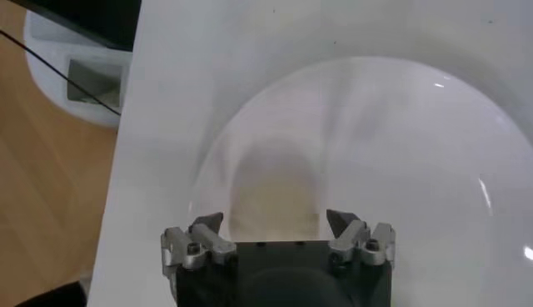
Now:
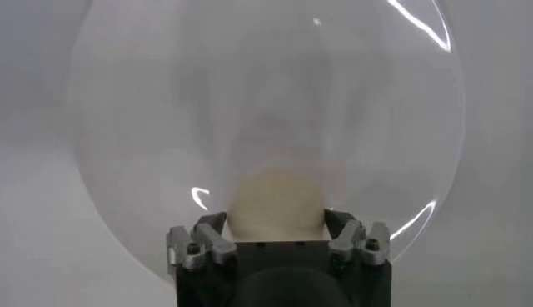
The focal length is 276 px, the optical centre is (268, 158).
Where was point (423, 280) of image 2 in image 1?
out of view
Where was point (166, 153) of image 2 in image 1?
hidden
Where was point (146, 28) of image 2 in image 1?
[261, 145]
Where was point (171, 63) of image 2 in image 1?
[276, 176]
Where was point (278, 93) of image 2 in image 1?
[367, 215]
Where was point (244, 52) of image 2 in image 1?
[342, 174]
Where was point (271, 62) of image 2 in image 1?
[365, 187]
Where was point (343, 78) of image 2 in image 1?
[429, 209]
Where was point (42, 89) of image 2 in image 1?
[161, 180]
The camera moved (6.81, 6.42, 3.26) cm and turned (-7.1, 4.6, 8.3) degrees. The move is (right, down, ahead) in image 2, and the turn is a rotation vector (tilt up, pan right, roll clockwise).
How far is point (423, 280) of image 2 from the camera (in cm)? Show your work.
Match in image 1: out of view, so can't triangulate
Depth ≈ 25.4 cm
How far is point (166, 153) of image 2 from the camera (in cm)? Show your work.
Match in image 1: hidden, so can't triangulate
Depth ≈ 23.5 cm
